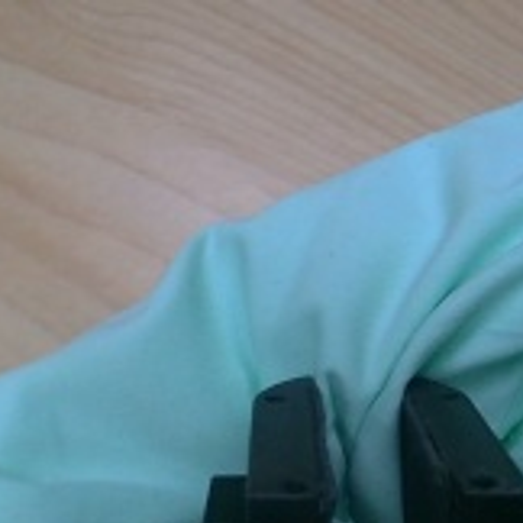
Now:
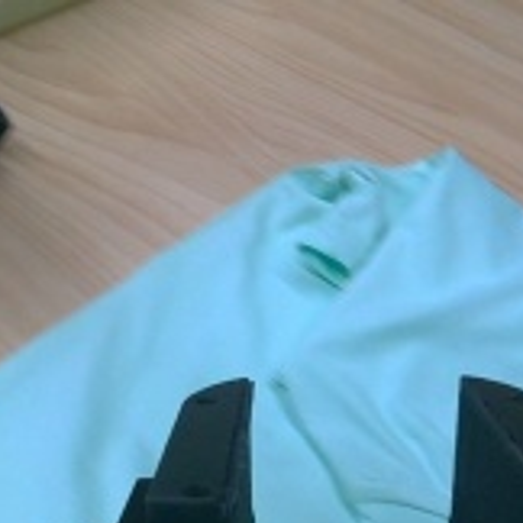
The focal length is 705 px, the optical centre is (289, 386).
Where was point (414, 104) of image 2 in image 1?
out of view
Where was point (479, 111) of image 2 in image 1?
out of view
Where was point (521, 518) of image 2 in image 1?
on the gripper
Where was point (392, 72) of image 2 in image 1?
out of view
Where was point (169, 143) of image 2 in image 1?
out of view
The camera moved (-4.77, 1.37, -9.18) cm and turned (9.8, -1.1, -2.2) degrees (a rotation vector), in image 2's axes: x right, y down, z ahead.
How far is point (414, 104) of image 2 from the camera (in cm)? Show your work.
In image 1: out of view, so can't triangulate
Estimated depth ≈ 30.9 cm
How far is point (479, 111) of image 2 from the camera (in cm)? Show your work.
In image 1: out of view, so can't triangulate
Estimated depth ≈ 30.7 cm
